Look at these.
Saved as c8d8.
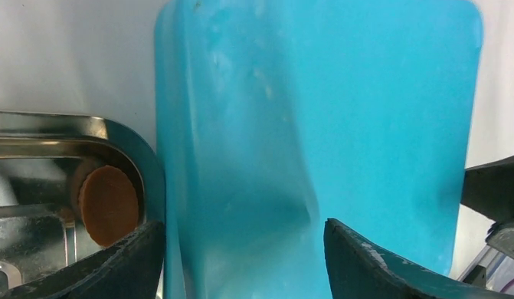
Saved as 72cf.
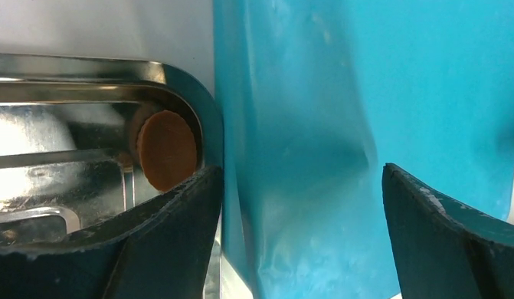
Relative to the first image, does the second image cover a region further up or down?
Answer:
down
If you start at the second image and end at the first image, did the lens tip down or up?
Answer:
up
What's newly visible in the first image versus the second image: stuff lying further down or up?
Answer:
up
